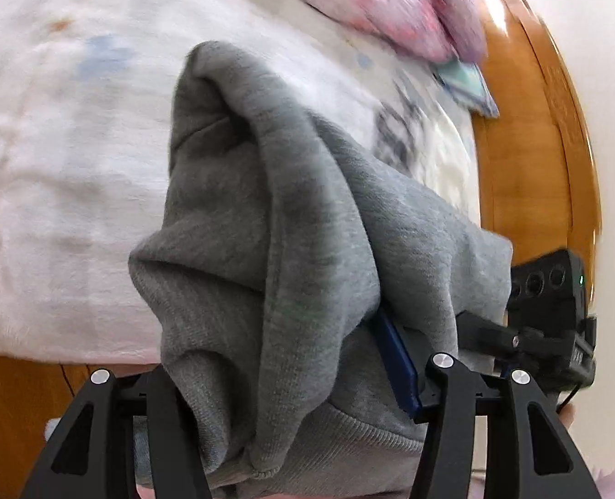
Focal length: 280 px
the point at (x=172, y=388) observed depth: 2.6 inches.
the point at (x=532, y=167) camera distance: 33.2 inches.
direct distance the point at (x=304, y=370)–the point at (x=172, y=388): 1.5 inches.
